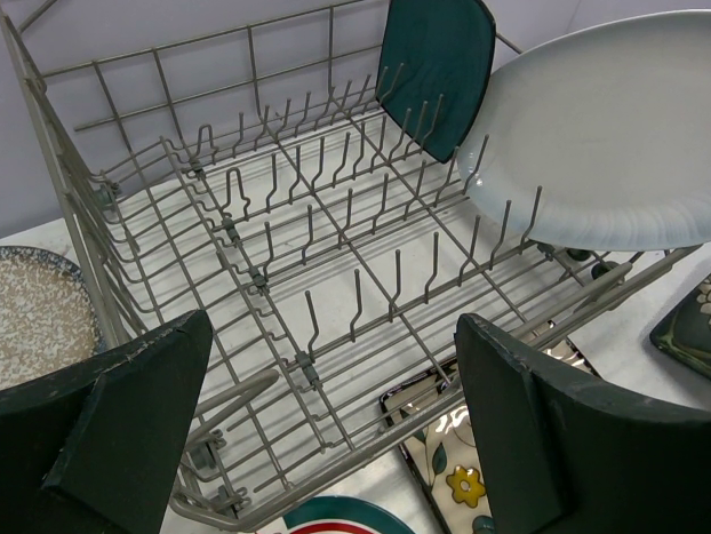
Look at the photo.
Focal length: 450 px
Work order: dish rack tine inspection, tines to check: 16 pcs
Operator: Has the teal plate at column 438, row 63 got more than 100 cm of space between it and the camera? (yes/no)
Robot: no
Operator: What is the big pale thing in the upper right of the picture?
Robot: An oval plate
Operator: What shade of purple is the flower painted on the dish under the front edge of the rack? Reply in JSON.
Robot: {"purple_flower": false, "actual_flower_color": "yellow"}
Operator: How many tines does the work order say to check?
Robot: The work order says to check 16 tines.
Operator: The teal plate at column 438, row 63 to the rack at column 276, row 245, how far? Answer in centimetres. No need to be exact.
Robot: about 28 cm
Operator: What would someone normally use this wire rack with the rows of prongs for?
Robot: Holding dishes in a dishwasher
